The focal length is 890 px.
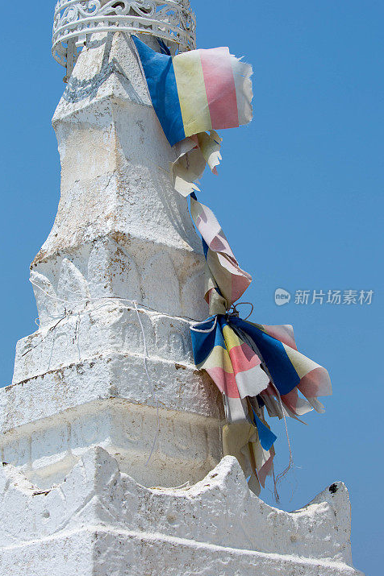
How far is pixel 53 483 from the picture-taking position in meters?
5.77

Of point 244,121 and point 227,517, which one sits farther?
point 244,121

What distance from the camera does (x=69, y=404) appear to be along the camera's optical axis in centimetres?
556

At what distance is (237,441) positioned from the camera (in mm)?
5817

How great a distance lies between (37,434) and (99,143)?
6.90ft

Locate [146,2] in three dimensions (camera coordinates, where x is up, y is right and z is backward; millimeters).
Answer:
(2094, -333, -6495)

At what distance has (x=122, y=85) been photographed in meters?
6.36

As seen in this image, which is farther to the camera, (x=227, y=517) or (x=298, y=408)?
(x=298, y=408)

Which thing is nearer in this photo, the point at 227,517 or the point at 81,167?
the point at 227,517

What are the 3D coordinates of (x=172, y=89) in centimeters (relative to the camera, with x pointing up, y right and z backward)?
(142, -14, -634)

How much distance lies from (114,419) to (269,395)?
1.28 meters

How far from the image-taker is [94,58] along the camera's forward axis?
259 inches

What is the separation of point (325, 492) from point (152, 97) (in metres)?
3.04

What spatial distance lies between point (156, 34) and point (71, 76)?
73cm

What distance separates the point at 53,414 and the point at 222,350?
46.7 inches

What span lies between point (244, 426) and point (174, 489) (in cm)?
68

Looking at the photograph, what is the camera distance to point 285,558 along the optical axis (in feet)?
17.6

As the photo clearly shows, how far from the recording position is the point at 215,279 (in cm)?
614

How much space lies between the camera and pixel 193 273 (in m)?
6.33

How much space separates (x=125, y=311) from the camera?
5.70 meters

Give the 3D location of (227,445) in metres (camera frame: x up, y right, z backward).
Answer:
(-1.03, 0.23, -5.78)
